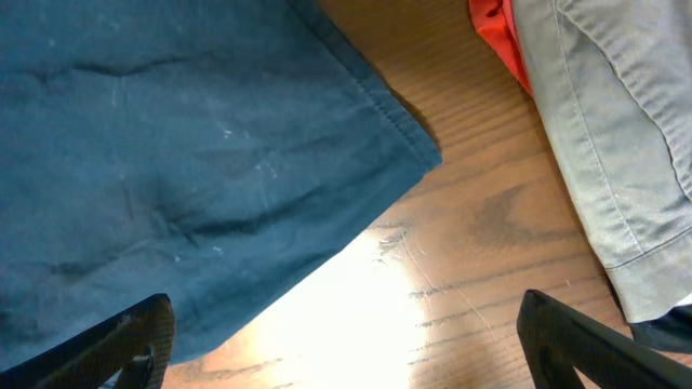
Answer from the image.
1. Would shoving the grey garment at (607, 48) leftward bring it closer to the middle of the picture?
yes
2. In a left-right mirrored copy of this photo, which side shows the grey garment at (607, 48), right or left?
left
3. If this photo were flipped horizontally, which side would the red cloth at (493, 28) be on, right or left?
left
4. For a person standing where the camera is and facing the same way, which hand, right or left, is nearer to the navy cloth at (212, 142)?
left
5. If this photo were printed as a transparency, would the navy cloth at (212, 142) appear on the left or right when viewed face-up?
left
